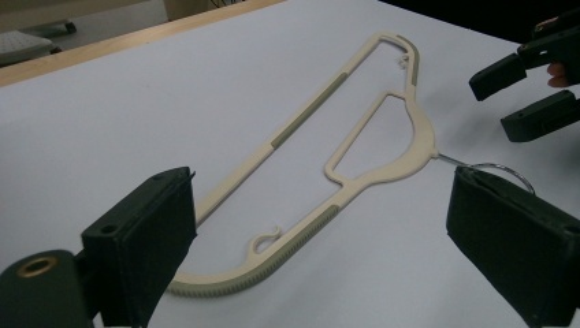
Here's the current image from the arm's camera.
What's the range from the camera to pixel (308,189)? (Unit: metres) About 0.229 metres
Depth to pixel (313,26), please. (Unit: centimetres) About 44.2 centimetres
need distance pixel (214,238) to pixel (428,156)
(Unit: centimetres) About 18.9 centimetres
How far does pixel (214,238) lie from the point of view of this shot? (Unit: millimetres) About 196 millimetres
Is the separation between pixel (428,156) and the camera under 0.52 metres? Yes
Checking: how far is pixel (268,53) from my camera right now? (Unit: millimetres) About 378 millimetres
